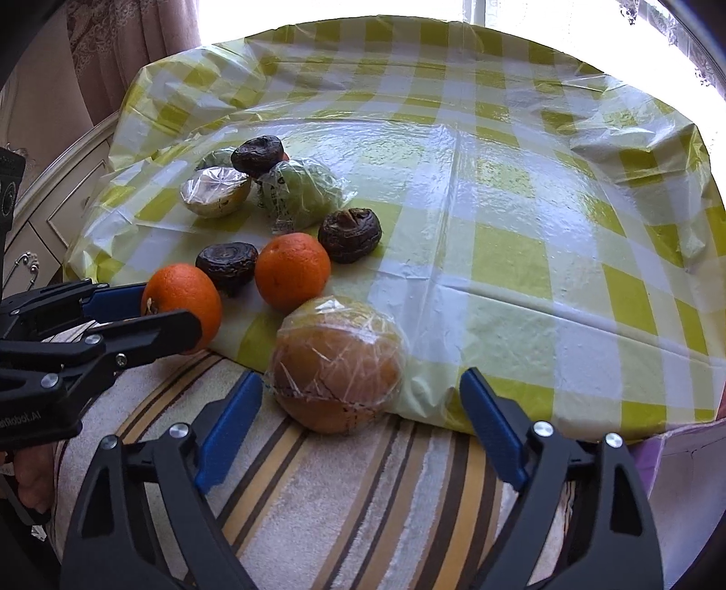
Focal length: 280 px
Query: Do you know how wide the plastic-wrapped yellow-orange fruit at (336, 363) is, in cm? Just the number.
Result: 5.5
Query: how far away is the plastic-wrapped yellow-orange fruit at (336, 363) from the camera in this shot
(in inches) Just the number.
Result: 4.0
